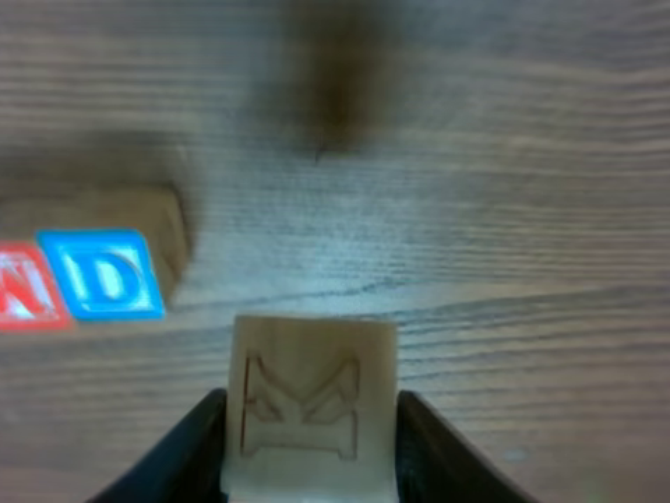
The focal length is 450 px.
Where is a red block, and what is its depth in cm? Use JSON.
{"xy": [0, 270], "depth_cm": 12.8}
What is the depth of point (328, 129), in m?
0.133
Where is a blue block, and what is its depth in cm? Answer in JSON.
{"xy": [99, 259], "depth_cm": 12.4}
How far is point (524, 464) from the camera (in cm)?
20.6
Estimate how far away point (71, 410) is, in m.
0.202
